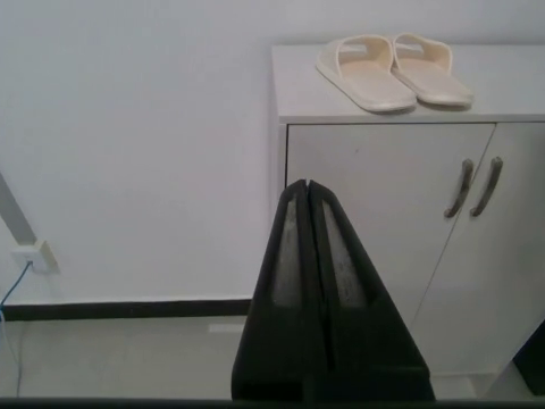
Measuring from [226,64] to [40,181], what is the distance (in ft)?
1.265

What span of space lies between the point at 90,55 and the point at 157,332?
0.603 metres

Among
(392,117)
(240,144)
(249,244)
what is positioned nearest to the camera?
(392,117)

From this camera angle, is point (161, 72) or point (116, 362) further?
point (116, 362)

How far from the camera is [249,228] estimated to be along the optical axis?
2.400 ft

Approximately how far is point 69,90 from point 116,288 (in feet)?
1.442

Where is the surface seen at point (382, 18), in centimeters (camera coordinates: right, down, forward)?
(15.8, -26.8, 53.1)

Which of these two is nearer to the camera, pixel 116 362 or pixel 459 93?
pixel 459 93

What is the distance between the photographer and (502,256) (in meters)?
0.490

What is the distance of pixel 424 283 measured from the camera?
20.37 inches

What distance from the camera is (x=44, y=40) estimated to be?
1.685 feet

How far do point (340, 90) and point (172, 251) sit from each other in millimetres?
507

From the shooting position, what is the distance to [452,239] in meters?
0.463

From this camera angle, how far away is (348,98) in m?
0.377

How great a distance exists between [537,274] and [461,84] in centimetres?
32.1

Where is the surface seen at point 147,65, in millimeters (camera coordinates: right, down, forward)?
(-184, -203, 542)

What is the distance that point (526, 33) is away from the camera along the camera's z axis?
562 millimetres

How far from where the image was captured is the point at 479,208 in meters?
0.425

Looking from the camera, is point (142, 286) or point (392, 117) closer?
point (392, 117)

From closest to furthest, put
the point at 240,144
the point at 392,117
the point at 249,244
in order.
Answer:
the point at 392,117, the point at 240,144, the point at 249,244

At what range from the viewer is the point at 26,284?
791 millimetres

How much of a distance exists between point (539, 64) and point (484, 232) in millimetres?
244

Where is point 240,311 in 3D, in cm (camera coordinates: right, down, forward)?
(-7.7, 25.5, 87.5)
